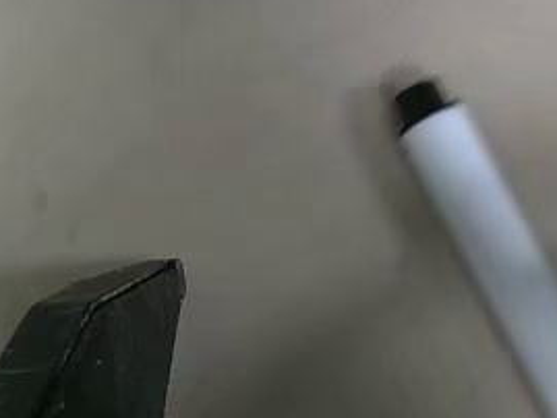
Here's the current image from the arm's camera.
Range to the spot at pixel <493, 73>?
12.6 centimeters.
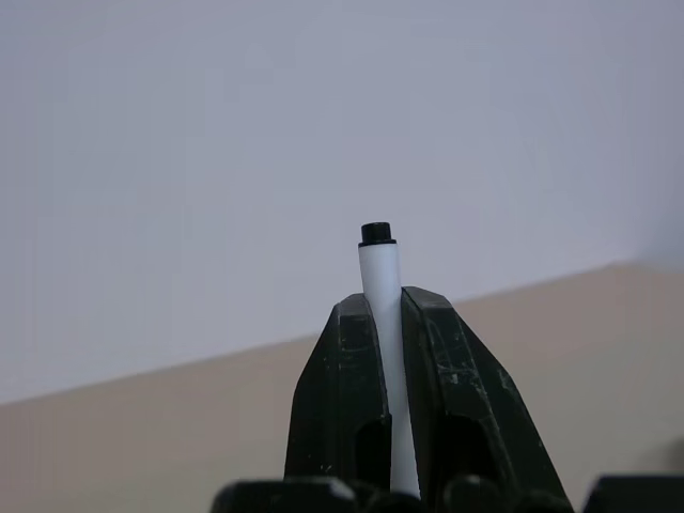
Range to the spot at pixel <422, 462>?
7.1 centimeters.
